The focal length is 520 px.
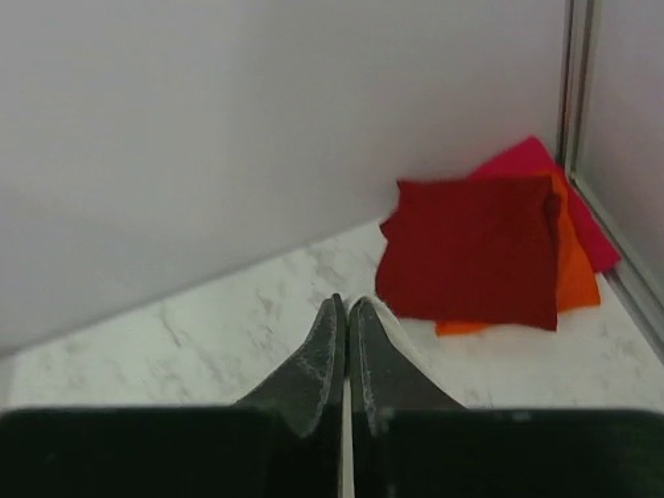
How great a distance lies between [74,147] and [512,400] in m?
0.592

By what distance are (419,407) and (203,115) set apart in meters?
0.591

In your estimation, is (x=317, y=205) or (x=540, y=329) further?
(x=317, y=205)

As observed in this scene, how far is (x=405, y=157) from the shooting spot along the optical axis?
72.7 centimetres

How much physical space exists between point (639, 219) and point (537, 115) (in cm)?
19.8

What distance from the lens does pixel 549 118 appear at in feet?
2.359

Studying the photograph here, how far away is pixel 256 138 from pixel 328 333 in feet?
1.860

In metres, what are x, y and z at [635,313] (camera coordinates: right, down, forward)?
(0.371, 0.079, 0.611)

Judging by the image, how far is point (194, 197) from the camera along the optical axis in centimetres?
70.6

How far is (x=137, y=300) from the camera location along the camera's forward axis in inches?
33.48

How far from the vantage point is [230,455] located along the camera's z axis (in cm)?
3.3

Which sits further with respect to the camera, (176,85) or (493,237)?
(493,237)

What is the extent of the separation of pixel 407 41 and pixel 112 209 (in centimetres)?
43.4

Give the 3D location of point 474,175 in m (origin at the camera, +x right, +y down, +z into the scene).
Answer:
(0.213, -0.110, 0.758)

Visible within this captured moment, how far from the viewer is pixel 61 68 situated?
0.536 meters

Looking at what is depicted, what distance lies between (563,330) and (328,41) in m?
0.444

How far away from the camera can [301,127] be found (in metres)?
0.652

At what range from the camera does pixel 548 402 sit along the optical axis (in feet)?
1.916

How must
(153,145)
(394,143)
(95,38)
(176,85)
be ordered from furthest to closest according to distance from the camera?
(394,143)
(153,145)
(176,85)
(95,38)

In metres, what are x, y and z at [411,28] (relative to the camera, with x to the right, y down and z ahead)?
(0.090, -0.250, 0.576)

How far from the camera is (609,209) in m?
0.706

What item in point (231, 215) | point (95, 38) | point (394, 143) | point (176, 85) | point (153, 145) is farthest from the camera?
point (231, 215)

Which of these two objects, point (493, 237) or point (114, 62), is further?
point (493, 237)
